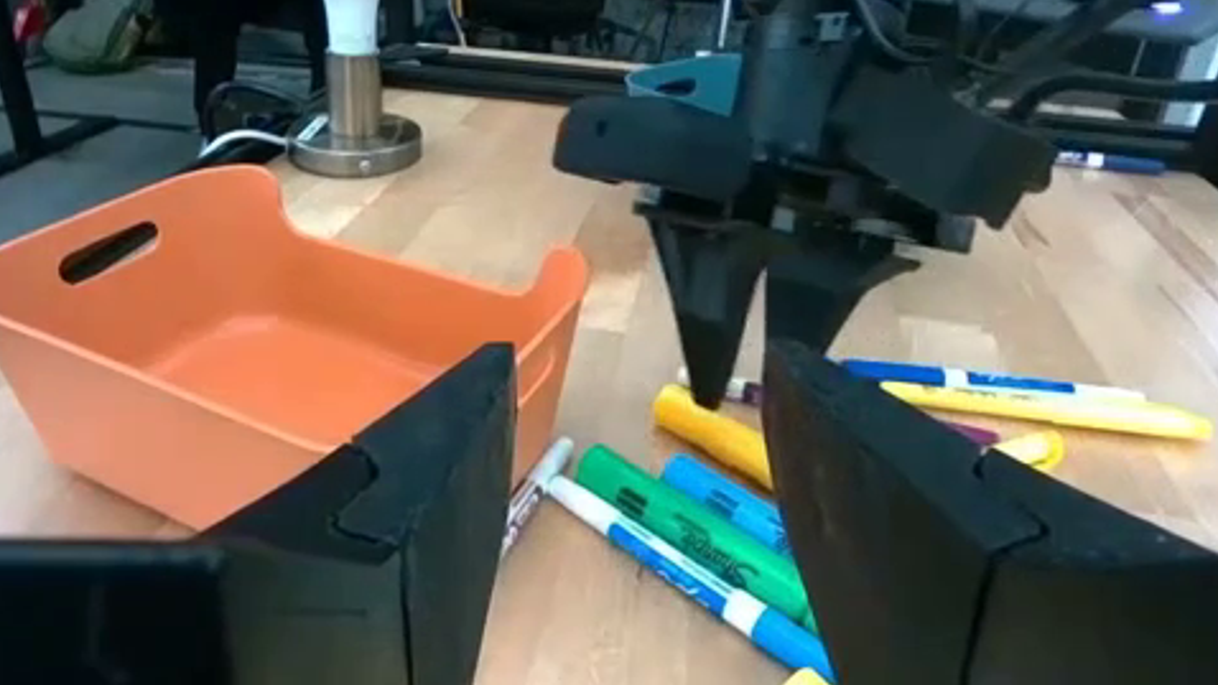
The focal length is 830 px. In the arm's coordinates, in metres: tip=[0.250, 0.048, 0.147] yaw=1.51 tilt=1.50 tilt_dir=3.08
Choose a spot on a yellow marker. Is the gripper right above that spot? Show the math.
Yellow marker: pixel (1142, 418)
Going straight down, the gripper lands: below the picture
Offset right in the picture ~ 0.247 m
Offset up in the picture ~ 0.204 m
Picture right, in the arm's axes = (cos(yaw), sin(yaw)) = (cos(1.51), sin(1.51)) = (0.061, 0.998)
Picture up, in the arm's axes = (-sin(yaw), cos(yaw)) = (-0.998, 0.061)
Move = offset right * picture right + offset up * picture up = 0.247 * (0.061, 0.998) + 0.204 * (-0.998, 0.061) = (-0.189, 0.259) m
Target = tip + move = (0.250, 0.048) + (-0.189, 0.259) = (0.061, 0.307) m
Distance to move = sqrt((-0.189)**2 + 0.259**2) = 0.321 m
Lined up (within 0.02 m)? 0.321 >= 0.02, so no
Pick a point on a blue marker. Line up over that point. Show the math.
Blue marker: pixel (691, 474)
Going straight down, the gripper lands: below the picture
Offset right in the picture ~ 0.042 m
Offset up in the picture ~ 0.154 m
Picture right, in the arm's axes = (cos(yaw), sin(yaw)) = (cos(1.51), sin(1.51)) = (0.061, 0.998)
Picture up, in the arm's axes = (-sin(yaw), cos(yaw)) = (-0.998, 0.061)
Move = offset right * picture right + offset up * picture up = 0.042 * (0.061, 0.998) + 0.154 * (-0.998, 0.061) = (-0.151, 0.051) m
Target = tip + move = (0.250, 0.048) + (-0.151, 0.051) = (0.099, 0.099) m
Distance to move = sqrt((-0.151)**2 + 0.051**2) = 0.159 m
Lined up already (within 0.02 m)? 0.159 >= 0.02, so no
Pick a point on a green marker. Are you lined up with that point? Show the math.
Green marker: pixel (758, 571)
Going straight down, the gripper lands: below the picture
Offset right in the picture ~ 0.058 m
Offset up in the picture ~ 0.110 m
Picture right, in the arm's axes = (cos(yaw), sin(yaw)) = (cos(1.51), sin(1.51)) = (0.061, 0.998)
Picture up, in the arm's axes = (-sin(yaw), cos(yaw)) = (-0.998, 0.061)
Move = offset right * picture right + offset up * picture up = 0.058 * (0.061, 0.998) + 0.110 * (-0.998, 0.061) = (-0.106, 0.065) m
Target = tip + move = (0.250, 0.048) + (-0.106, 0.065) = (0.144, 0.113) m
Distance to move = sqrt((-0.106)**2 + 0.065**2) = 0.124 m
Lined up (within 0.02 m)? 0.124 >= 0.02, so no
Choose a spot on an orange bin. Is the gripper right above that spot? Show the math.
Orange bin: pixel (202, 360)
Going straight down, the gripper lands: below the picture
Offset right in the picture ~ -0.173 m
Offset up in the picture ~ 0.230 m
Picture right, in the arm's axes = (cos(yaw), sin(yaw)) = (cos(1.51), sin(1.51)) = (0.061, 0.998)
Picture up, in the arm's axes = (-sin(yaw), cos(yaw)) = (-0.998, 0.061)
Move = offset right * picture right + offset up * picture up = -0.173 * (0.061, 0.998) + 0.230 * (-0.998, 0.061) = (-0.240, -0.159) m
Target = tip + move = (0.250, 0.048) + (-0.240, -0.159) = (0.010, -0.111) m
Distance to move = sqrt((-0.240)**2 + (-0.159)**2) = 0.288 m
Lined up (within 0.02 m)? 0.288 >= 0.02, so no
